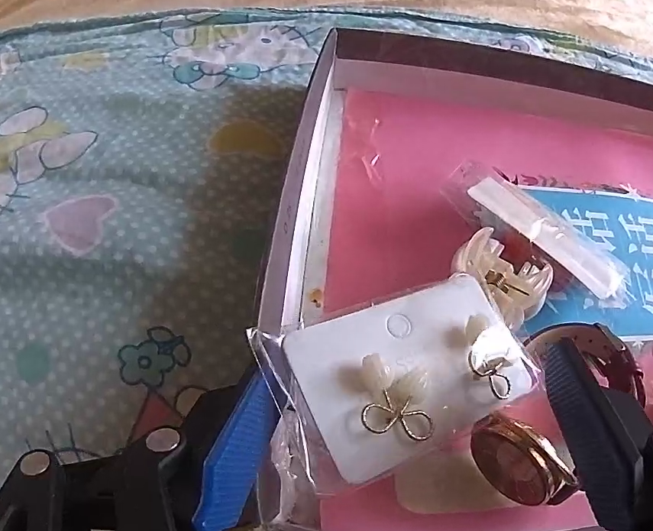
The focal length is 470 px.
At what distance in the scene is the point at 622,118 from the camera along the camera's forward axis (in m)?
0.235

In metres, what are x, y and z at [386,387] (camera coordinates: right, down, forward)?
(0.013, 0.029, 0.108)

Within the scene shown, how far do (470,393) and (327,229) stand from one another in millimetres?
103

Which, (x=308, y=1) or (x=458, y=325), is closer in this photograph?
(x=458, y=325)

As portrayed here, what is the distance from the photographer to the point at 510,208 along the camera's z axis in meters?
0.172

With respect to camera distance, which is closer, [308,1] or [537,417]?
[537,417]

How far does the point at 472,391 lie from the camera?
11.0 centimetres

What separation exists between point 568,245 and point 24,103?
0.310m

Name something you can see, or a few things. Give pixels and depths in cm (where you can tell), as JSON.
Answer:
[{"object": "clear bag", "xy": [401, 380]}, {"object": "shallow box", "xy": [294, 205], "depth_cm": 16.8}, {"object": "clear packet", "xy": [538, 235]}]

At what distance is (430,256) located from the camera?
0.188m

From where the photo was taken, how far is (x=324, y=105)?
0.716ft

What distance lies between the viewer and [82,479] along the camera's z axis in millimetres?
73

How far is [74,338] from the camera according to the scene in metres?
0.163

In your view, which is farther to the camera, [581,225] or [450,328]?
[581,225]

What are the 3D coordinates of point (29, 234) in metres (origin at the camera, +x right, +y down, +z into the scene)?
(-0.132, -0.011, 0.177)

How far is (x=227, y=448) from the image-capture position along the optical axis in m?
0.079

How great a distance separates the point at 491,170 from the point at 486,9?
19.4 centimetres

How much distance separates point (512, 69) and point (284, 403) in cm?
21.5
